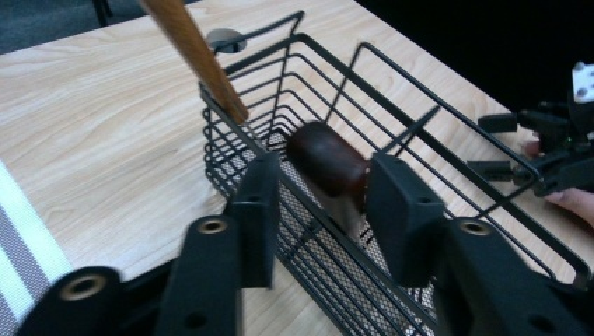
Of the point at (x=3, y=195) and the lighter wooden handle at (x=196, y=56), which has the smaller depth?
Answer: The lighter wooden handle at (x=196, y=56).
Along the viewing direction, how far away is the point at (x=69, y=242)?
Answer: Maybe 21.7 centimeters.
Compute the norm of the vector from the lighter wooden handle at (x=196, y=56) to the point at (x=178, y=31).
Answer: Best guess: 1.3 centimeters.
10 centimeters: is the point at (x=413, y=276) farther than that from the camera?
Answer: no
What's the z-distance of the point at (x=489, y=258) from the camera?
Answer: About 6.2 centimeters from the camera.
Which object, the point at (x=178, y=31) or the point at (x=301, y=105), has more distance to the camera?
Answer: The point at (x=301, y=105) is the farther one.
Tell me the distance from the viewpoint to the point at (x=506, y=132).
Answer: Roughly 36.3 centimeters.
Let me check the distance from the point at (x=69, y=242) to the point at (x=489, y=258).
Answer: The distance is about 25.8 centimeters.
